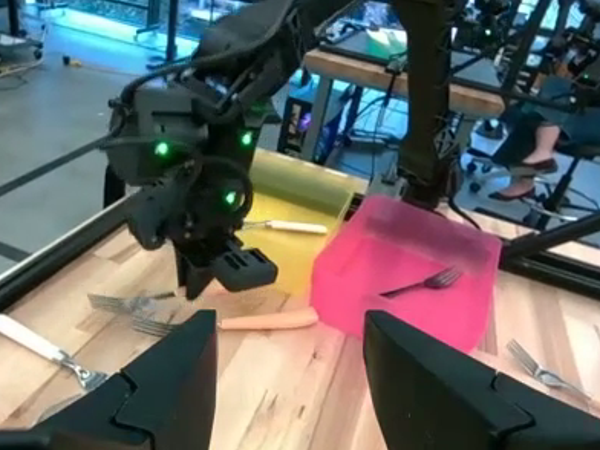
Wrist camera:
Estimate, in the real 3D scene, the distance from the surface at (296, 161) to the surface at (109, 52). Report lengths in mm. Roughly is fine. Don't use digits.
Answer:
Four thousand three hundred twenty-two millimetres
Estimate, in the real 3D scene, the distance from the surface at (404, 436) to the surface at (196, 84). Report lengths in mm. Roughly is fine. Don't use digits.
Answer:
Three hundred seventy-three millimetres
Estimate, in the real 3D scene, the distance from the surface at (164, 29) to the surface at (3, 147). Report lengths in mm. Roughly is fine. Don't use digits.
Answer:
Two thousand seven hundred thirty millimetres
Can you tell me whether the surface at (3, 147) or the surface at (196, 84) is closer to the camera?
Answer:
The surface at (196, 84)
